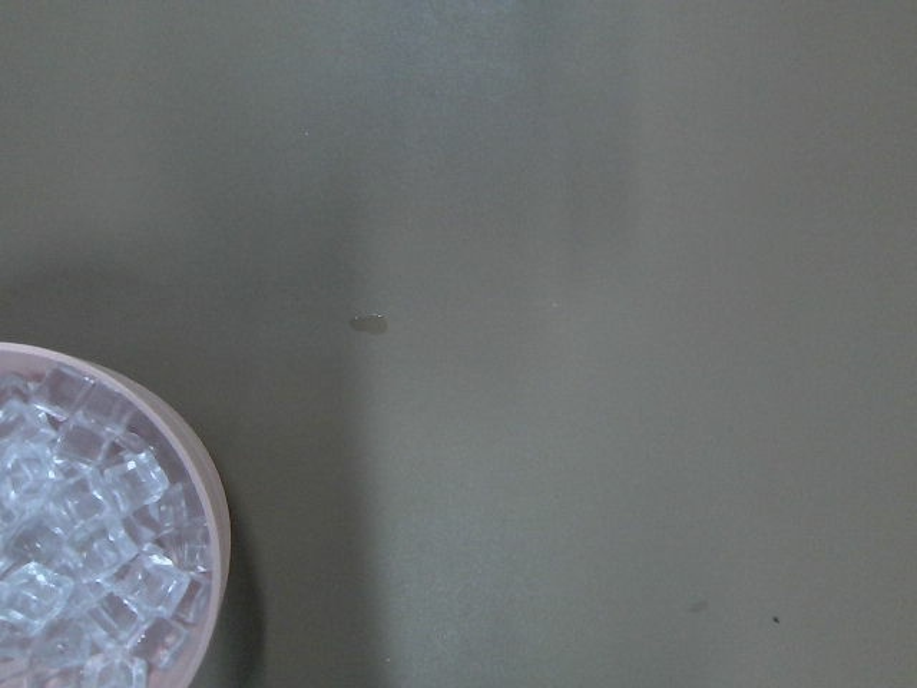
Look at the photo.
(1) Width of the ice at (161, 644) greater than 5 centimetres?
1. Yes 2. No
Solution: 2
